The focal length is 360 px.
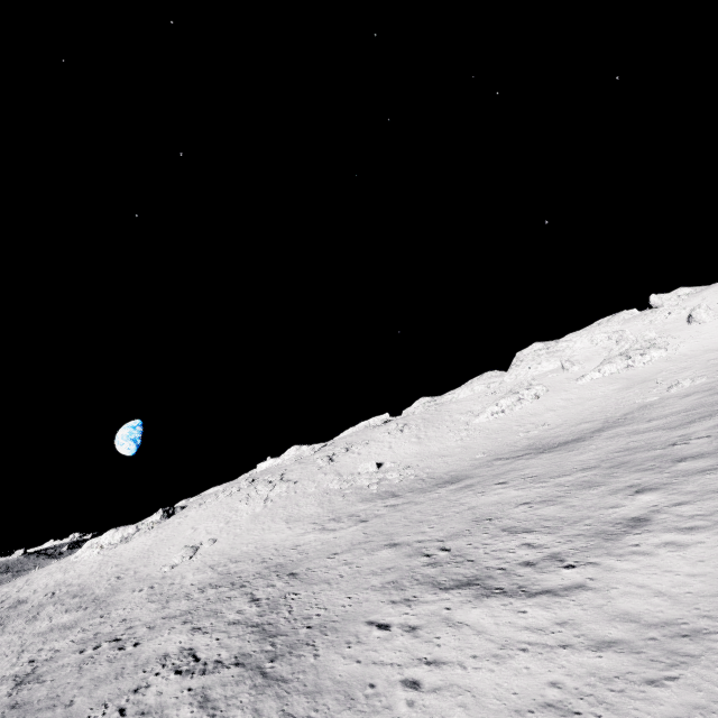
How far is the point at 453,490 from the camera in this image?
3006cm

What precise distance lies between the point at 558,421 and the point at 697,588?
35.4m

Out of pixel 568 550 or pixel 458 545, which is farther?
pixel 458 545

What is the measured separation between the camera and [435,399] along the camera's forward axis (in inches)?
2820

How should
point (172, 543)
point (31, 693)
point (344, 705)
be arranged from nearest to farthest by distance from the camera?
1. point (344, 705)
2. point (31, 693)
3. point (172, 543)

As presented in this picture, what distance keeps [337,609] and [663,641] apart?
12112mm

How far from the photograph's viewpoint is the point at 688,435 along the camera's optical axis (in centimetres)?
2250

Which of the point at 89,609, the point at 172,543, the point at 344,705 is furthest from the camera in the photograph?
the point at 172,543

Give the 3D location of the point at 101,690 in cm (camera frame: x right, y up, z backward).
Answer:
(-1100, -1417, -1534)

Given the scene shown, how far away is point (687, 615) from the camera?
10.2 m

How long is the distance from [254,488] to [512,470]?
35061 mm

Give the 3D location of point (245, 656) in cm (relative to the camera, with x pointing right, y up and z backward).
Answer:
(-472, -1234, -1487)

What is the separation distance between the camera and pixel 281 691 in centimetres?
1221

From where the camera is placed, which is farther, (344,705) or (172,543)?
(172,543)

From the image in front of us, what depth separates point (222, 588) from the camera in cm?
2461

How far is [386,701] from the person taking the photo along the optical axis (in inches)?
417

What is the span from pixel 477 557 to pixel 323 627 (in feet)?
25.5

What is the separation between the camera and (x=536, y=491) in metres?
22.7

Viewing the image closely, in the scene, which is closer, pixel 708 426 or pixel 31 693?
pixel 31 693

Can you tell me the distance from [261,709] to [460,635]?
693cm

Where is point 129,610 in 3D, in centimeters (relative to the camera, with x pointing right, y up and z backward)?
(-1718, -1887, -2689)

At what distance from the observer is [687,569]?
468 inches

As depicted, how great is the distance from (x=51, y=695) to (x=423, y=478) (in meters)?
30.6
